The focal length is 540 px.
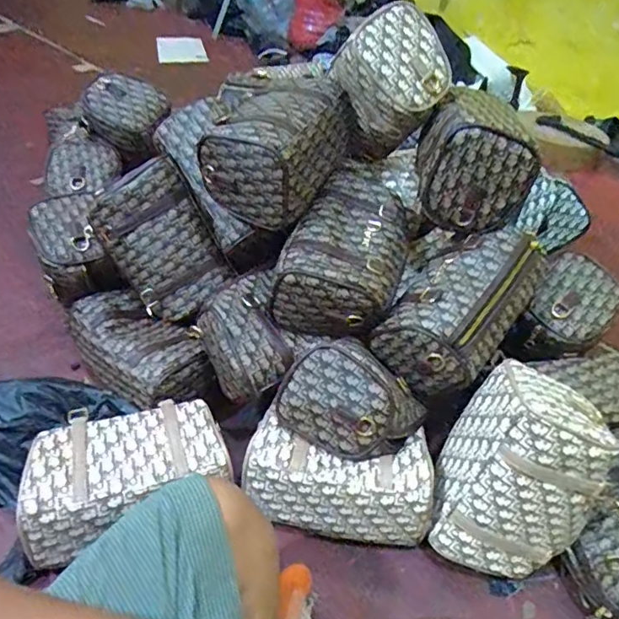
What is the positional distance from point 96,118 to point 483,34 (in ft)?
6.128

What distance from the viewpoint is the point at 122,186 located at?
786 millimetres

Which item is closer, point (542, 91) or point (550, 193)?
point (550, 193)

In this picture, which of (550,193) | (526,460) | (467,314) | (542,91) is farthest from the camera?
(542,91)

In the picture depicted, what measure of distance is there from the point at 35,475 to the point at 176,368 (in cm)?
21.9

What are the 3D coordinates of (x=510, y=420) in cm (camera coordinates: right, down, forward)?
(21.1, 11.7, 57.3)

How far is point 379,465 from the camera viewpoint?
648 mm

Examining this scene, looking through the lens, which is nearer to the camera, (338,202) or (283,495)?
(283,495)

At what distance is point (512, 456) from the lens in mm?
581

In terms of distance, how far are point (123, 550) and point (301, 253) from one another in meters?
0.375

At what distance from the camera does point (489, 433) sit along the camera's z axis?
0.601 m

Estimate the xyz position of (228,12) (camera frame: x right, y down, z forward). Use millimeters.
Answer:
(-365, -1345, 2459)

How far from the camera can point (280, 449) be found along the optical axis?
64.6cm

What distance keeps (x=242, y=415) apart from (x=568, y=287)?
1.677ft

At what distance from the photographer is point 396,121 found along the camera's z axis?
76.0cm

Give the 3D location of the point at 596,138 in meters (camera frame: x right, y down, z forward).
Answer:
(0.943, -0.561, 1.792)

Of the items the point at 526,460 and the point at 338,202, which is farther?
the point at 338,202

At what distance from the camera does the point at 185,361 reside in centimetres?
75.9

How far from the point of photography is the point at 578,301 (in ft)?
2.476

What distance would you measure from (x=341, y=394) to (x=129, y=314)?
391 mm

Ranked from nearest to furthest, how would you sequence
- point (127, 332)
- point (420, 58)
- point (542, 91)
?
point (420, 58), point (127, 332), point (542, 91)

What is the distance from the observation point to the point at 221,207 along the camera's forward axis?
0.741m

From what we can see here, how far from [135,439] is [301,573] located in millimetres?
246
